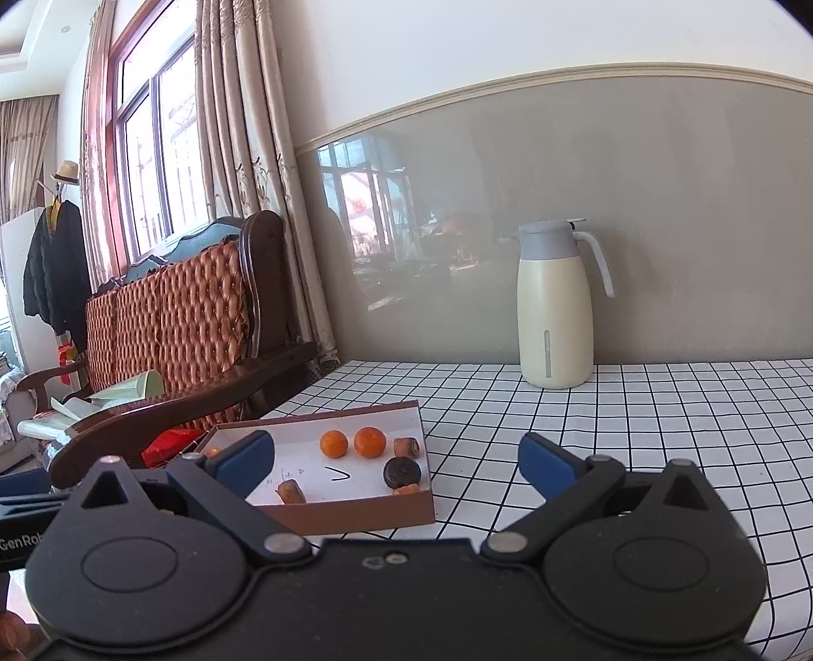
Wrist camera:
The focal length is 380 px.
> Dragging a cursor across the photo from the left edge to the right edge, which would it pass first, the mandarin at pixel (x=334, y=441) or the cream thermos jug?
the mandarin
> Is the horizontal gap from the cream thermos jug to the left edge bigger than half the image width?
yes
